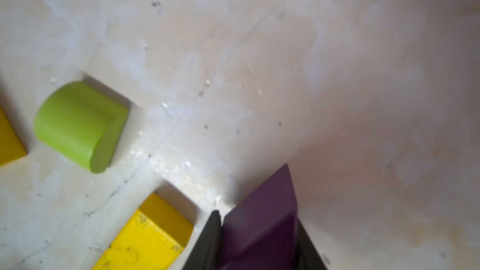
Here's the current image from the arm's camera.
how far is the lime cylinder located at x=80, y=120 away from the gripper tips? Approx. 8.8 centimetres
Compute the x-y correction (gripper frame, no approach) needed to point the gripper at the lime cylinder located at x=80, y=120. 7.4 centimetres to the left / 4.5 centimetres up
